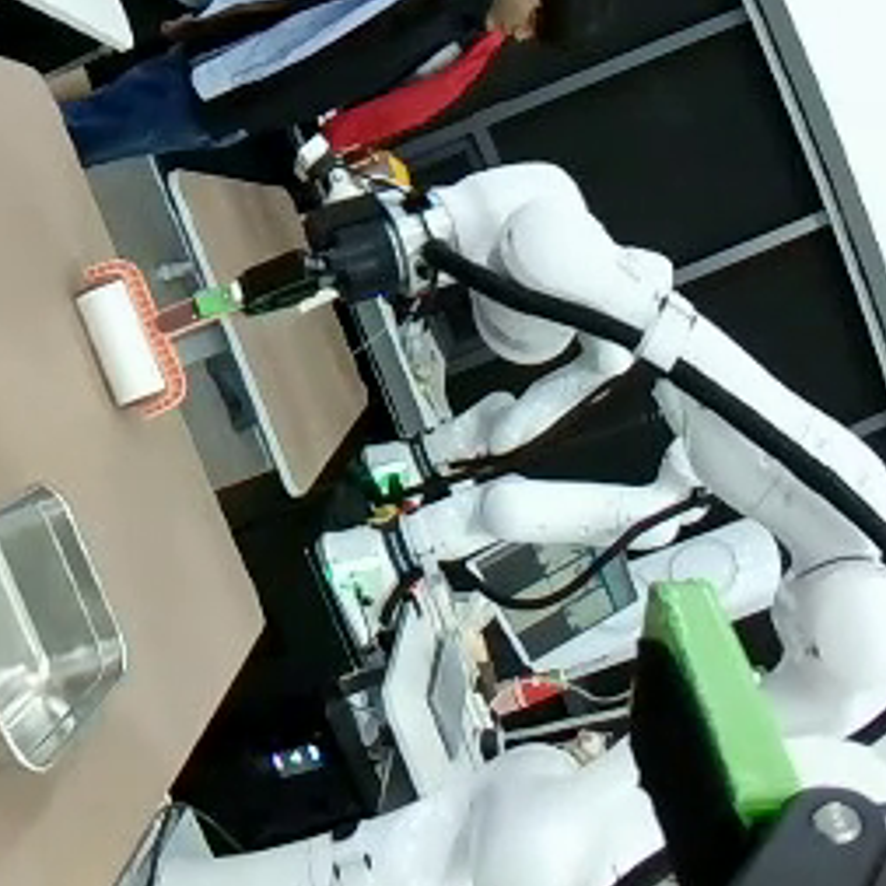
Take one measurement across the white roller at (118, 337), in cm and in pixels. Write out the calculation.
Physical span: about 10.0 cm
Opposite edges: (98, 286), (142, 396)
Span in the image = sqrt((142 - 98)^2 + (396 - 286)^2) = 118 px
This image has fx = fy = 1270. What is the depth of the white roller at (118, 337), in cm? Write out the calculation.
Depth = focal length * physical span / span in the image = 1270 * 10.0 / 118 = 107.6 cm
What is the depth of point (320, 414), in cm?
241.8
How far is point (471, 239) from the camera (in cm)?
104.5
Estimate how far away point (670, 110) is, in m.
4.255
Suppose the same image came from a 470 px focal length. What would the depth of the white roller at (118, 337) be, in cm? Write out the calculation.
Depth = focal length * physical span / span in the image = 470 * 10.0 / 118 = 39.8 cm
